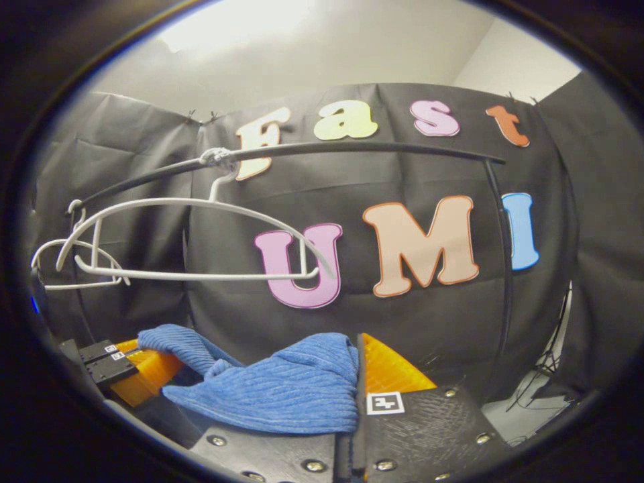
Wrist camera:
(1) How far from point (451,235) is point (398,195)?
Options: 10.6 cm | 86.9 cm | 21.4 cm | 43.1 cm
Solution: 21.4 cm
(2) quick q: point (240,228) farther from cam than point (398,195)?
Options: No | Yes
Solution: Yes
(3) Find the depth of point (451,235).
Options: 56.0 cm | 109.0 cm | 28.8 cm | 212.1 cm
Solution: 56.0 cm
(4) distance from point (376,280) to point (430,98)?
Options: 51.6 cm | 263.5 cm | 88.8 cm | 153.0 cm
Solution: 88.8 cm
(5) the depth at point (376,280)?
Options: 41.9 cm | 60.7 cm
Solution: 60.7 cm
